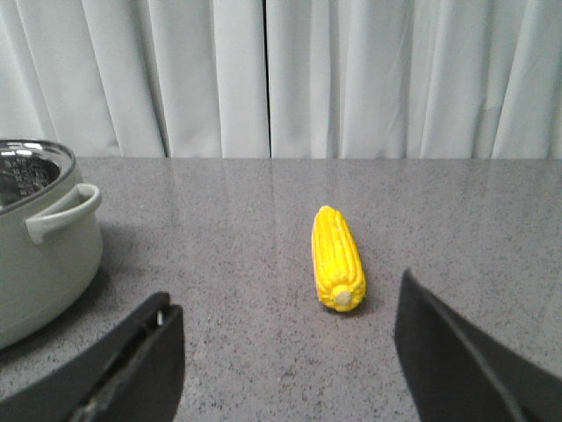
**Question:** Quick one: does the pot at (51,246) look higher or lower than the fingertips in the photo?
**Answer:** Higher

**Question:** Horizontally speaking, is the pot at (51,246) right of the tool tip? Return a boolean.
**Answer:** False

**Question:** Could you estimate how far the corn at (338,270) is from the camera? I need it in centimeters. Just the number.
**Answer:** 40.6

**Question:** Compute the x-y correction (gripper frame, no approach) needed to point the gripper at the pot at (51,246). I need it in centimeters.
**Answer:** left: 20.1; down: 9.8

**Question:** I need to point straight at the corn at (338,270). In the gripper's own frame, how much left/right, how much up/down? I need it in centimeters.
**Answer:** right: 5.1; down: 13.3

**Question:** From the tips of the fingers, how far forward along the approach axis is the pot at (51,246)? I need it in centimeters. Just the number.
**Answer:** 23.9

